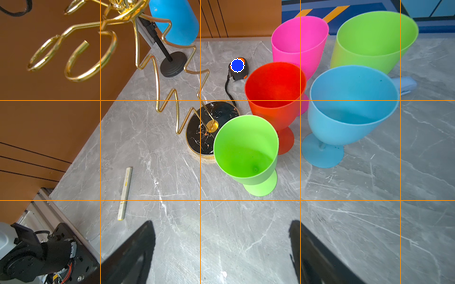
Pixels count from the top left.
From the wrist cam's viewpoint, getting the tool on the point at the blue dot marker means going up.
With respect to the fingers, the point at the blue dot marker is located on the right.
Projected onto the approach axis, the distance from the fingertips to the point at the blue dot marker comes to 43.3 cm.
